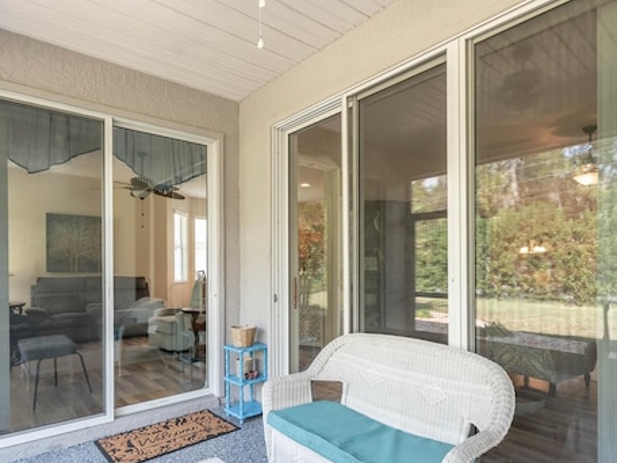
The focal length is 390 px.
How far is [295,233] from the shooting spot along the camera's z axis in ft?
11.7

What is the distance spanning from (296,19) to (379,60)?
0.63 metres

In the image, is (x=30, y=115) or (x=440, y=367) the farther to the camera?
(x=30, y=115)

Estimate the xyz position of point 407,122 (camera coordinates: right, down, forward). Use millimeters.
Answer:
(626, -676, 2446)

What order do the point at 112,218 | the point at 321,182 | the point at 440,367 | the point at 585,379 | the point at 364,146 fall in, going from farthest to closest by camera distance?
the point at 321,182
the point at 112,218
the point at 364,146
the point at 440,367
the point at 585,379

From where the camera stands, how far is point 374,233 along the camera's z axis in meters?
2.58

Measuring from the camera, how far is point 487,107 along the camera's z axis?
200 cm

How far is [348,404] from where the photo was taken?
2277 mm

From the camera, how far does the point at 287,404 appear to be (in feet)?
7.39

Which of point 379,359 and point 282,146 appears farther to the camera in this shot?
point 282,146

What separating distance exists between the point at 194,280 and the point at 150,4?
2.21m

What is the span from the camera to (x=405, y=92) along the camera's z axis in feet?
8.14

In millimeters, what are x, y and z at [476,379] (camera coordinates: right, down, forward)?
(792, 695, 1758)

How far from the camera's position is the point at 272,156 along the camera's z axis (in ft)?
11.7

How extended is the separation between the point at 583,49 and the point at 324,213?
8.26 feet

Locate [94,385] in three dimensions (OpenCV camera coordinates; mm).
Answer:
(-1693, 1221, 3112)

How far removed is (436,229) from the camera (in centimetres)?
220

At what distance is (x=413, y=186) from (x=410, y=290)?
2.07ft

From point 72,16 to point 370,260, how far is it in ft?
8.21

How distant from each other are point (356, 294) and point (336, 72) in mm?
1617

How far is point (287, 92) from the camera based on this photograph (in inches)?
134

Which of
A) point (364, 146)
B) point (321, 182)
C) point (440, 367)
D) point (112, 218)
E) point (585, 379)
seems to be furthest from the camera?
point (321, 182)

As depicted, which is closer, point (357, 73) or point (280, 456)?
point (280, 456)
